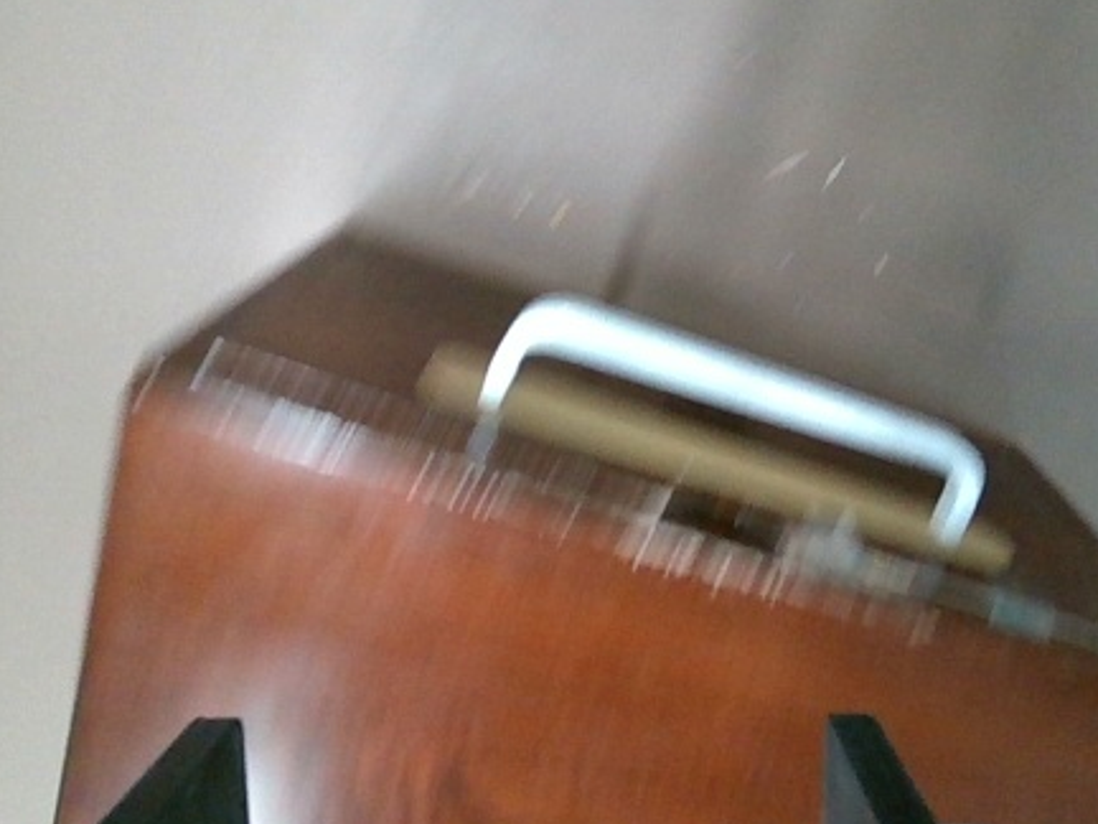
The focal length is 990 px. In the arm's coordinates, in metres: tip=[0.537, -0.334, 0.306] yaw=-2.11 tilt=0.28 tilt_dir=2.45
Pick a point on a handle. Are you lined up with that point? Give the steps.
Handle: pixel (580, 331)
Going straight down, the gripper lands at: (602, 270)
Error right in the image: about -0.002 m
Error up in the image: about 0.016 m (measured in the arm's xy plane; from this camera angle, the point appears below the landing spot)
Image right, in the arm's axes = (cos(yaw), sin(yaw)) = (cos(-2.11), sin(-2.11)) = (-0.513, -0.858)
Image up, in the arm's axes = (-sin(yaw), cos(yaw)) = (0.858, -0.513)
Move = error right * image right + error up * image up = -0.002 * (-0.513, -0.858) + 0.016 * (0.858, -0.513) = (0.015, -0.006) m
Goal = tip + move = (0.537, -0.334) + (0.015, -0.006) = (0.552, -0.340) m
Distance to move = sqrt(0.015^2 + (-0.006)^2) = 0.016 m
Lined up (within 0.02 m)? 0.016 < 0.02, so yes
